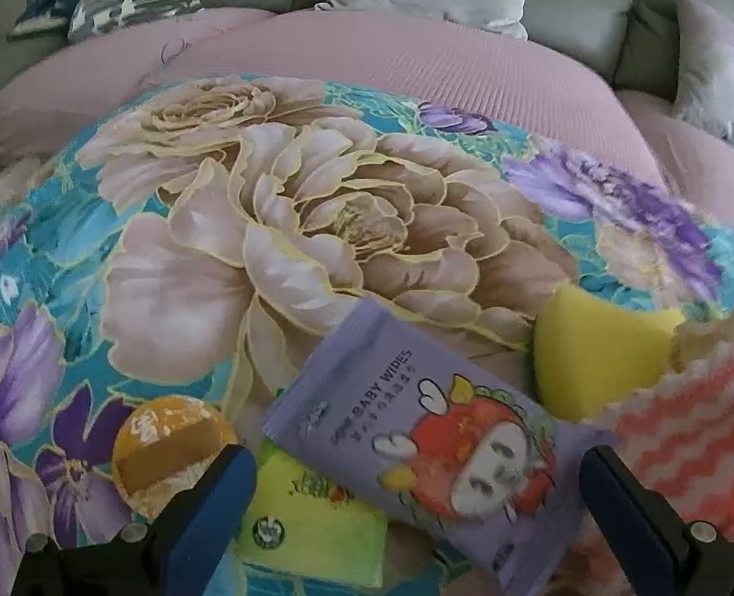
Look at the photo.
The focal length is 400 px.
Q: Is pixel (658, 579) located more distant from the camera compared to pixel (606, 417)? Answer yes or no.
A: No
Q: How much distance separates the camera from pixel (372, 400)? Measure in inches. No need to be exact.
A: 5 inches
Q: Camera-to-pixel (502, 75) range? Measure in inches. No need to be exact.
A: 17 inches
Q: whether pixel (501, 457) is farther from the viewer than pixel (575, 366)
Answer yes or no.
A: No
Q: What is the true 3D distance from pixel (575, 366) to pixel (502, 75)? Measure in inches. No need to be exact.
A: 17 inches
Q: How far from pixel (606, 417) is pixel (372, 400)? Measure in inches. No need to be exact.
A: 3 inches
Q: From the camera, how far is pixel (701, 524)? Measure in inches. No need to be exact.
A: 2 inches
